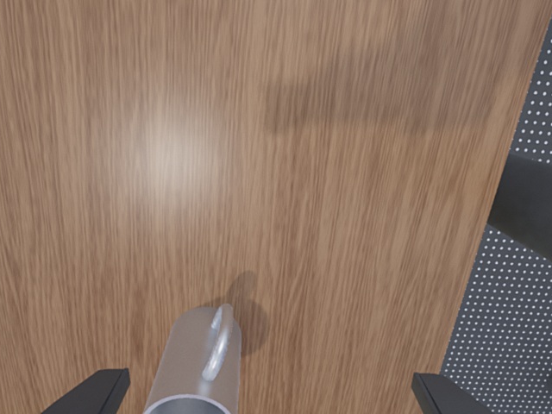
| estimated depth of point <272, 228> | 31.9cm |
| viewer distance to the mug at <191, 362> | 27.3cm |
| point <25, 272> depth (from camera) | 31.9cm |
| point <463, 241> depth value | 33.4cm |
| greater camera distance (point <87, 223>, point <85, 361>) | point <85, 361> |
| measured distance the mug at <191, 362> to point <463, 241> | 26.4cm |
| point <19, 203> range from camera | 29.7cm |
